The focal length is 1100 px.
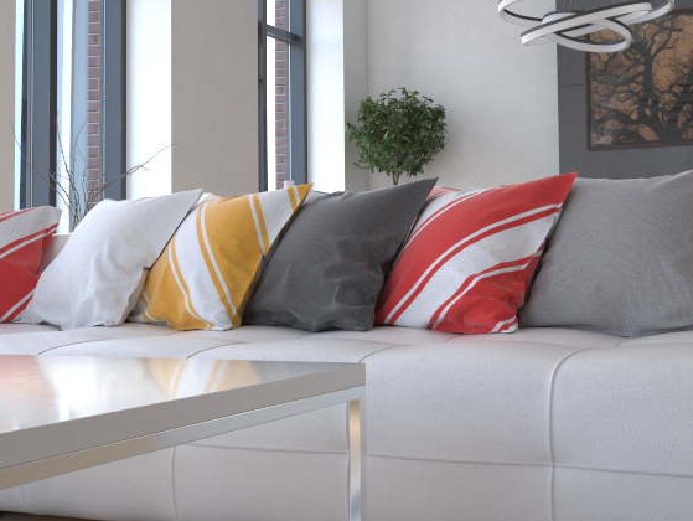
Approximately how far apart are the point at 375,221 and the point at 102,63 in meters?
4.49

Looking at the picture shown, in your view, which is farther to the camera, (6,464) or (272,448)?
(272,448)

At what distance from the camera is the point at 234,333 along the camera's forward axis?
2882 millimetres

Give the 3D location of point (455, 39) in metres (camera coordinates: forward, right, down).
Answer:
(8.89, 0.89, -1.81)

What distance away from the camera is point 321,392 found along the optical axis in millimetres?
1609

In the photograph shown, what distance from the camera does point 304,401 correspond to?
1.56m

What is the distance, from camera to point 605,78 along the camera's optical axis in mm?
7983

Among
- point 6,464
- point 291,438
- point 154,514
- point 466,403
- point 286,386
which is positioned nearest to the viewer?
point 6,464

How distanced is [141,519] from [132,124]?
190 inches

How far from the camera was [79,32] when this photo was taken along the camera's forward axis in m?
6.78

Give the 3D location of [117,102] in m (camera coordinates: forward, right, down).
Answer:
(6.93, -1.43, -0.99)

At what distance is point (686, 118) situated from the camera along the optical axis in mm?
7708

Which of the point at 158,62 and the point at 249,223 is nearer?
the point at 249,223

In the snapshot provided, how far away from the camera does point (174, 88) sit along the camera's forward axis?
6.84 m

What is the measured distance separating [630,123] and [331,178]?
2.44 m

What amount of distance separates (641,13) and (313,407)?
5.25 meters

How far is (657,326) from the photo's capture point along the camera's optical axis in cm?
255

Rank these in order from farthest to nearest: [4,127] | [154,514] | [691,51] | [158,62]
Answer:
[691,51] → [158,62] → [4,127] → [154,514]

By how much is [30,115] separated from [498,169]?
12.5ft

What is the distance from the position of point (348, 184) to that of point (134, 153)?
239 centimetres

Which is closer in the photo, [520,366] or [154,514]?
[520,366]

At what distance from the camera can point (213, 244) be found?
3066mm

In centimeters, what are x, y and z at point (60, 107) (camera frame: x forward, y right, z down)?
(663, -170, -91)
